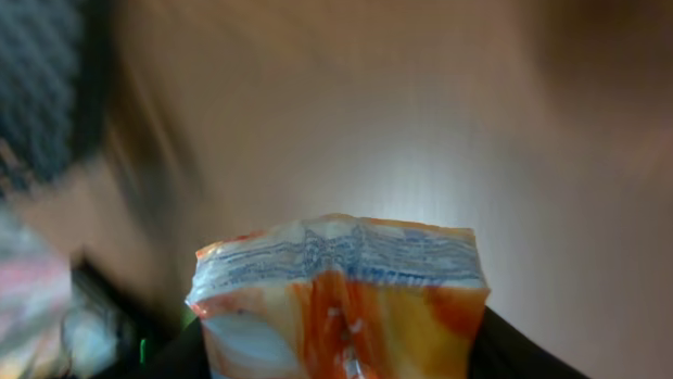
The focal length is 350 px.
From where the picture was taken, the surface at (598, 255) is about 195 millimeters away.
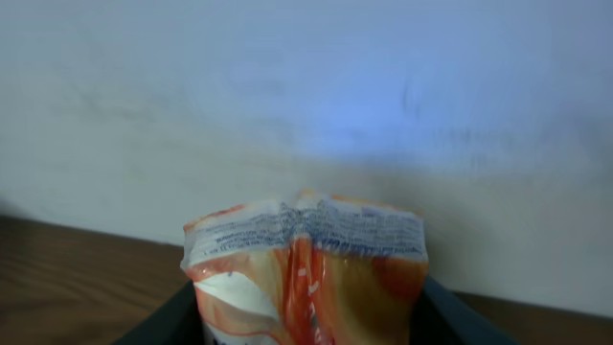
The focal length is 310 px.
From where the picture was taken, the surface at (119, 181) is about 250 millimeters away.
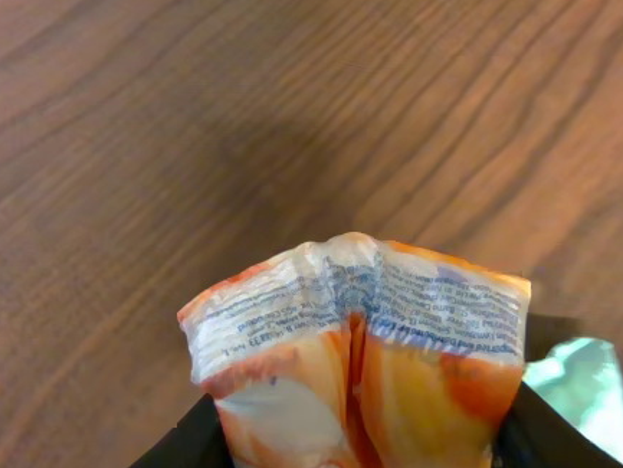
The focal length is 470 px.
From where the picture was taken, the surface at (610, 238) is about 176 millimeters away.
